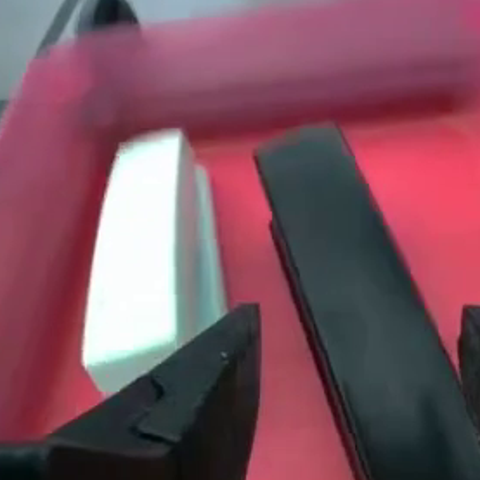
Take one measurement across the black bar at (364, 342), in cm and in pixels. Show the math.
Real size ≈ 3.0 cm
Endpoints: (318, 359), (430, 319)
Size in pixels = √((430 − 318)² + (359 − 319)²) = 119 px
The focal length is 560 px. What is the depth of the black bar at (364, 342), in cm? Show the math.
Depth = focal length × real size ÷ size in pixels = 560 × 3.0 ÷ 119 = 14.1 cm
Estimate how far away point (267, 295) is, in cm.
22.0
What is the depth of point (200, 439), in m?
0.067
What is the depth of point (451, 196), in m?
0.230
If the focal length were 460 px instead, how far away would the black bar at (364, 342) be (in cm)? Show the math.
Depth = focal length × real size ÷ size in pixels = 460 × 3.0 ÷ 119 = 11.6 cm
